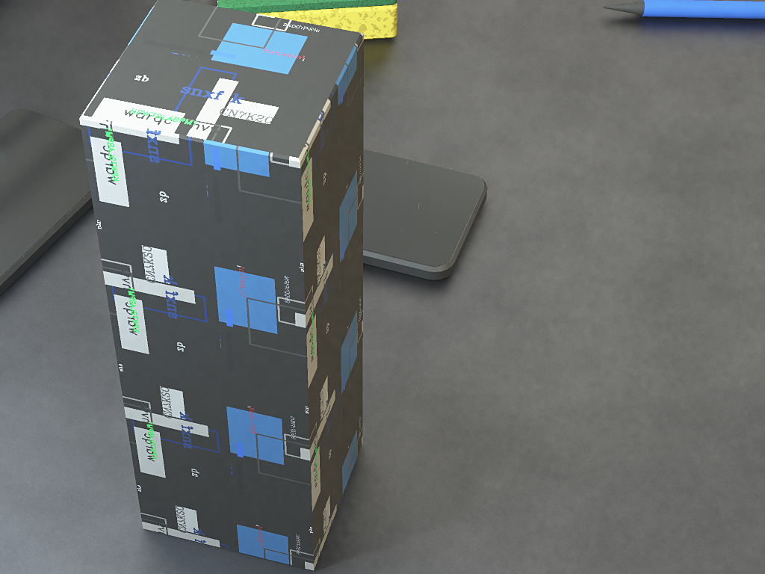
- how far apart the spot at (553, 510) and the box seen at (234, 270)
I need it in inches.
- 7.7 inches
- Next: the spot at (161, 471) or the box seen at (234, 270), which is closer to the camera?
- The box seen at (234, 270)
- What distance is the spot at (187, 352) from the camera at? I need it in inches.
- 21.9 inches
- Which one is farther, camera-wise: the spot at (278, 176) or the spot at (17, 357)?
- The spot at (17, 357)
- depth of the spot at (661, 424)
I need it in inches.
- 26.8 inches
- Give me the depth of the spot at (355, 300). I need it in inches.
- 23.6 inches
- How far from the camera would you say the spot at (553, 510) is? I need it in inches.
- 25.6 inches
